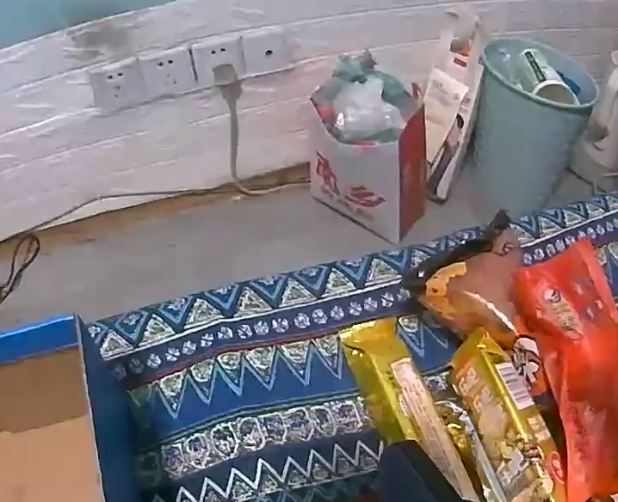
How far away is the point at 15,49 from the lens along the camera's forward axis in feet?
2.231

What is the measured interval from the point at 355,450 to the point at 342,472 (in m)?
0.018

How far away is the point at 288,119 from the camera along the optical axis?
96.7 centimetres

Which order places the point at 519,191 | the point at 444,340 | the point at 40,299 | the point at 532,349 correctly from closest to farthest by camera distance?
1. the point at 532,349
2. the point at 444,340
3. the point at 40,299
4. the point at 519,191

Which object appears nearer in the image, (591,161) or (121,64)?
(121,64)

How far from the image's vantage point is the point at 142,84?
811 mm

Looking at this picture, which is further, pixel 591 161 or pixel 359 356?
pixel 591 161

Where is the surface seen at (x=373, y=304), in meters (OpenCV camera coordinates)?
(0.051, 0.040, 0.408)

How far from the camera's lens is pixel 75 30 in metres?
0.702

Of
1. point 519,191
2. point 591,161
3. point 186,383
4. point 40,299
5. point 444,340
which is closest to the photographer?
point 186,383

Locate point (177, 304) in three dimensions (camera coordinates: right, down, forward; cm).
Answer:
(-9.9, 4.1, 39.1)

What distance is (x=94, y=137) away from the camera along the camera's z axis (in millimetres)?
843

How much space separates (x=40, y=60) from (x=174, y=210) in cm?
39.6

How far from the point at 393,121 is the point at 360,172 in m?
0.098

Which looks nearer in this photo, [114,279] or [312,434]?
[312,434]

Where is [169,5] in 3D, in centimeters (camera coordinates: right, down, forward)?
(-19.2, -38.4, 73.6)

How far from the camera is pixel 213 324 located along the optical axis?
38.2cm

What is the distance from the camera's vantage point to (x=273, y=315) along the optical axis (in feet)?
1.288

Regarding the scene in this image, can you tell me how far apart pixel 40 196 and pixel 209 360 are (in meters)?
0.692

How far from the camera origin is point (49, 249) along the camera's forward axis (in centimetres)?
94.1

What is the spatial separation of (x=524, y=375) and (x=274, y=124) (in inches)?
29.13

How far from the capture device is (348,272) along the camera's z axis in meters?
0.417

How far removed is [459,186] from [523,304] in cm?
79.8
